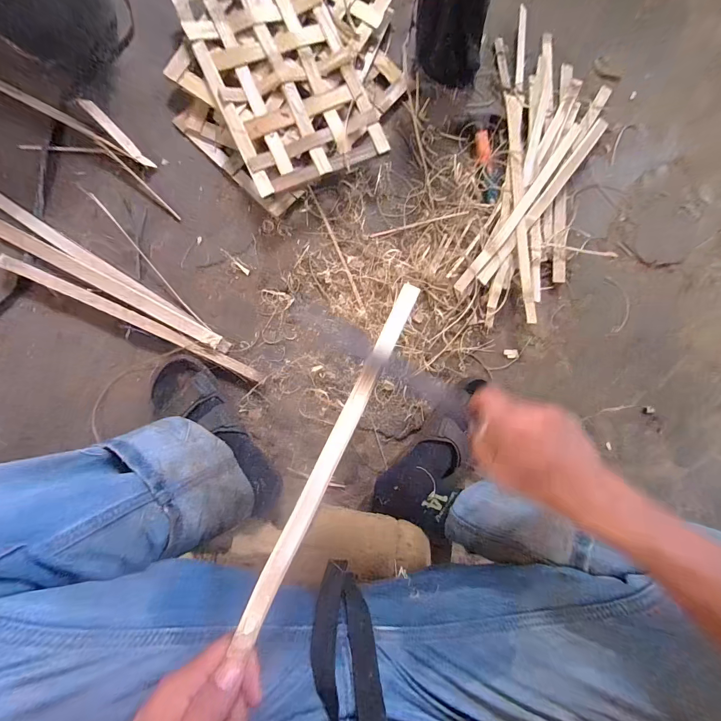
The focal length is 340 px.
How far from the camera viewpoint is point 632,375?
68.7 centimetres

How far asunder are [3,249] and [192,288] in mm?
265

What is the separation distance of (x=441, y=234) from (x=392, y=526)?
0.50 metres

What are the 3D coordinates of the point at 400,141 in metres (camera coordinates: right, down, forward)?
(0.072, -0.393, 0.606)

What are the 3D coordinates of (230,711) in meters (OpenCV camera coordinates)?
(-0.084, 0.227, 0.219)

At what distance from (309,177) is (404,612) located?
597 mm

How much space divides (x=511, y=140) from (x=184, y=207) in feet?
1.93

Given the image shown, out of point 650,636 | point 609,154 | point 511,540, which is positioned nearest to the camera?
point 650,636

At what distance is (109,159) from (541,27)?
0.81 meters

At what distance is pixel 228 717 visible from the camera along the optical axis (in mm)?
218

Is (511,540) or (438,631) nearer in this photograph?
(438,631)

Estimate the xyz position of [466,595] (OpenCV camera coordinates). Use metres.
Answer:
(0.108, 0.241, 0.347)

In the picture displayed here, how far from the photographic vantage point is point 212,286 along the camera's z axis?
561 mm

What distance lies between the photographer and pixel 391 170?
0.60 metres

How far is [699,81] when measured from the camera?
727 millimetres

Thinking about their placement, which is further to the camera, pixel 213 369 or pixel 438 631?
pixel 213 369

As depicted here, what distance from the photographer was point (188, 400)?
517 mm

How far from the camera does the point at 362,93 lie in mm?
553

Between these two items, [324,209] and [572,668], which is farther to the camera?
[324,209]

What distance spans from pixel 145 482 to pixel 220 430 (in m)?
0.15

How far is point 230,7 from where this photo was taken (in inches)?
20.65

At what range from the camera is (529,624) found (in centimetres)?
30.9

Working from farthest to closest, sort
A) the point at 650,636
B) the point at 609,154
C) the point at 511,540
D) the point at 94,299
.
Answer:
the point at 609,154 → the point at 94,299 → the point at 511,540 → the point at 650,636
